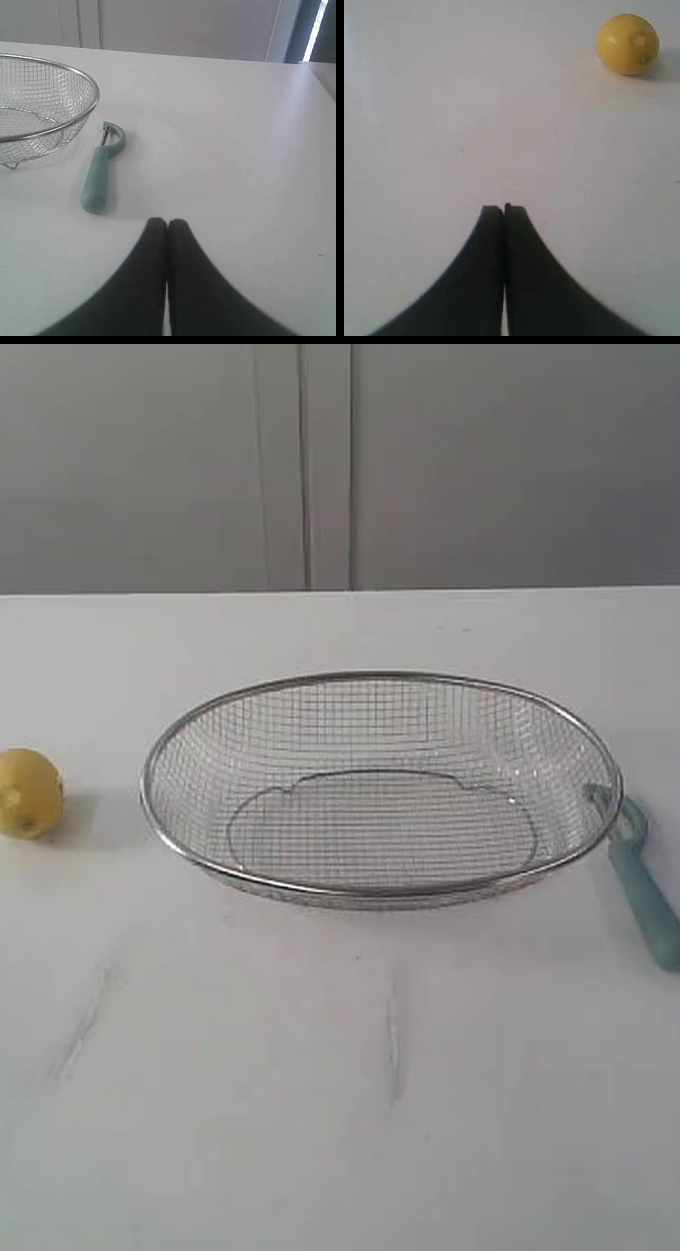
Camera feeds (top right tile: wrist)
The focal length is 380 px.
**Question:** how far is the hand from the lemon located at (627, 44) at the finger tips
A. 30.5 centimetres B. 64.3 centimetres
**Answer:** A. 30.5 centimetres

